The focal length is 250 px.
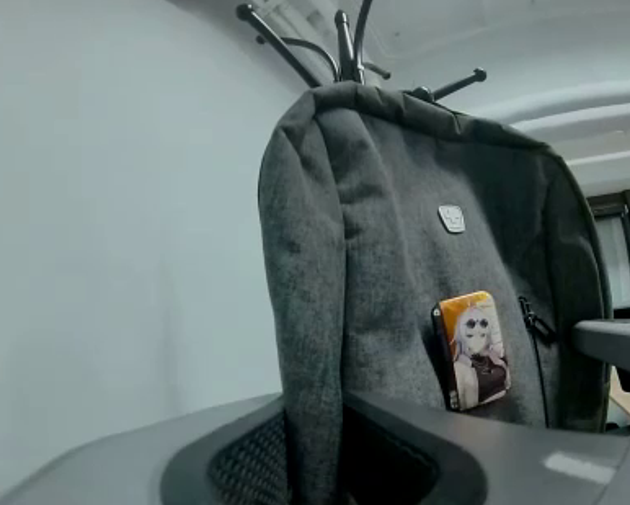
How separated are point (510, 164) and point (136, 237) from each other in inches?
34.01

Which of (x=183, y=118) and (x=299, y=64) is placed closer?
(x=299, y=64)

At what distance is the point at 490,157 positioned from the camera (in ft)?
0.576

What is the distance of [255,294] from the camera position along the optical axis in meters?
0.993

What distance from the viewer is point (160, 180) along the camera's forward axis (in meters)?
0.757

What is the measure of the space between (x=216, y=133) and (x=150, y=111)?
0.285m

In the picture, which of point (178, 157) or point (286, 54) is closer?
point (286, 54)

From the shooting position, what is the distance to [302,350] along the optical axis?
9.1 centimetres

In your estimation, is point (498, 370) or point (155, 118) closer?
point (498, 370)

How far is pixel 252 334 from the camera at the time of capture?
3.076ft

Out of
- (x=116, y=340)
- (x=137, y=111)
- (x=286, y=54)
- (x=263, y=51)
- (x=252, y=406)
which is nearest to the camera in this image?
(x=252, y=406)

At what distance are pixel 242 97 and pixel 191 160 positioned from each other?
0.521m

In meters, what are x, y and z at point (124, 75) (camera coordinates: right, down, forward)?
(-0.678, -0.650, 0.662)

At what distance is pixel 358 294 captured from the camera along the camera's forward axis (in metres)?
0.114

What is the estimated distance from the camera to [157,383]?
2.008ft

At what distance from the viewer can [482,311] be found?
0.419 feet

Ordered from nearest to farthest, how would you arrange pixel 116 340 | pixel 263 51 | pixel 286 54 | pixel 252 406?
pixel 252 406, pixel 286 54, pixel 116 340, pixel 263 51

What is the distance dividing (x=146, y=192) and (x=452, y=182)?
2.819 feet

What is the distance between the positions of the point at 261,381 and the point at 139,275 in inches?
24.40

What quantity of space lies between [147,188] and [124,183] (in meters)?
0.076

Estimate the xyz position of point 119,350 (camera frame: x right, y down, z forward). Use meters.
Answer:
(-0.551, 0.266, 0.554)

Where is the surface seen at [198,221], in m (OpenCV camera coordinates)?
(-0.424, -0.117, 0.850)

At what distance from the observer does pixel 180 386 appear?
0.664 meters
